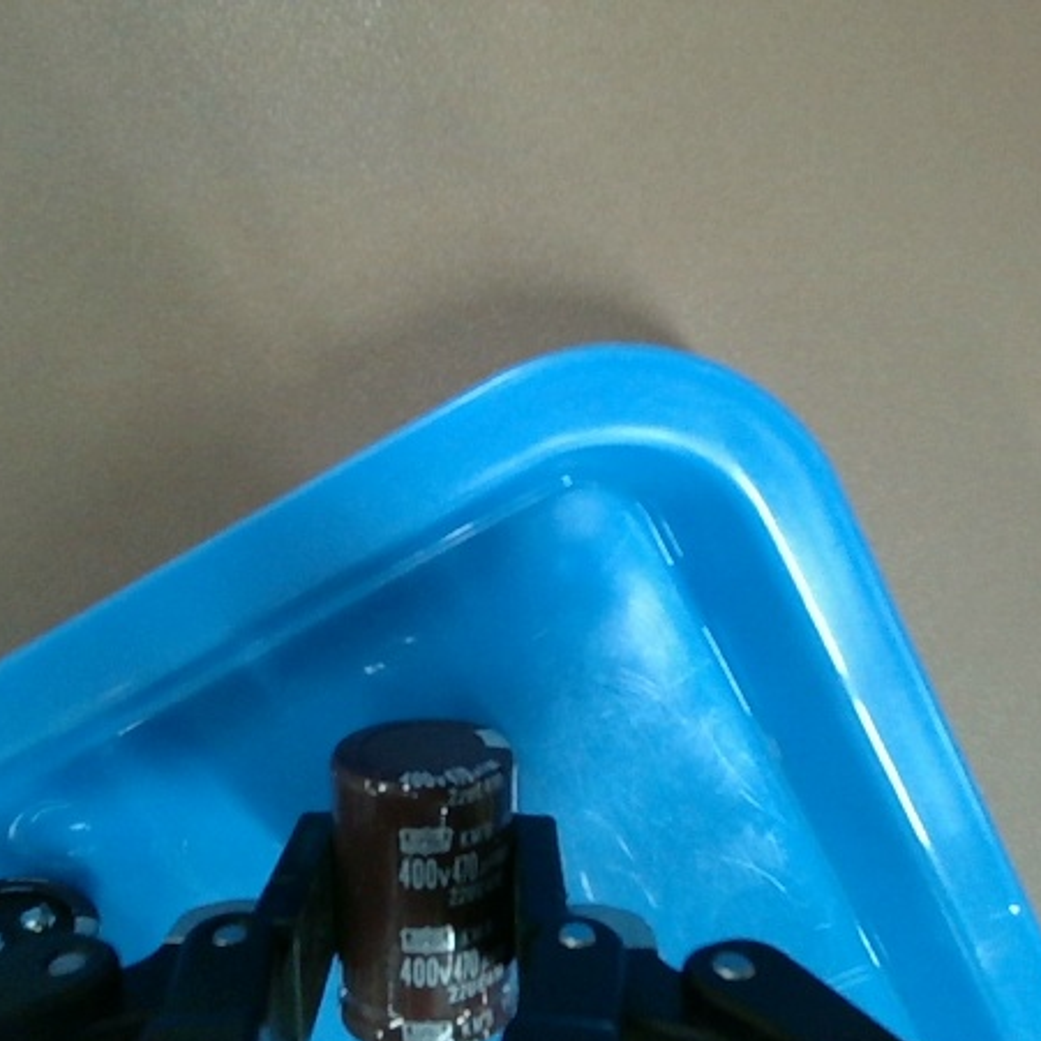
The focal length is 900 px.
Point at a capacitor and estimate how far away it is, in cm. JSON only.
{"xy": [425, 892], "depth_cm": 13.1}
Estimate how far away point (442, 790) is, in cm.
12.9
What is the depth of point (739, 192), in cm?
14.6
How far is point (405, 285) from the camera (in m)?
0.148
